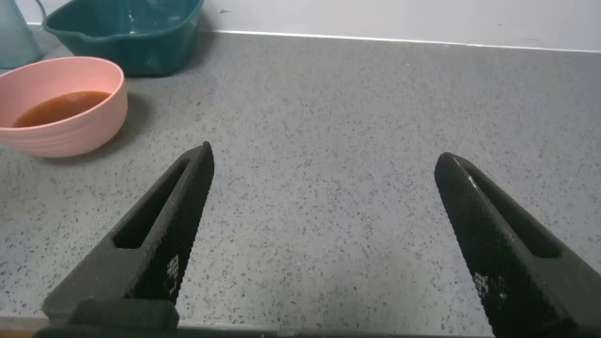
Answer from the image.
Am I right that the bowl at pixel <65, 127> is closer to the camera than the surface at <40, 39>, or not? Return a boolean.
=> true
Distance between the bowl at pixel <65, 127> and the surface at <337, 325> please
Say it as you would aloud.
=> thirty-two centimetres
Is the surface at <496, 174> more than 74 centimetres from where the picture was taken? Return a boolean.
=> false
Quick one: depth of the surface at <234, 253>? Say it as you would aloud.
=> twenty-eight centimetres
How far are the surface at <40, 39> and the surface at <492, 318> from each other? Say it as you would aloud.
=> eighty centimetres
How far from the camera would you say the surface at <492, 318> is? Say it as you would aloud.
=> eight centimetres
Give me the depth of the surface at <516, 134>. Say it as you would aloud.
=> forty centimetres
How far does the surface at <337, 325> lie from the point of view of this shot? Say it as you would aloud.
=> twenty-three centimetres
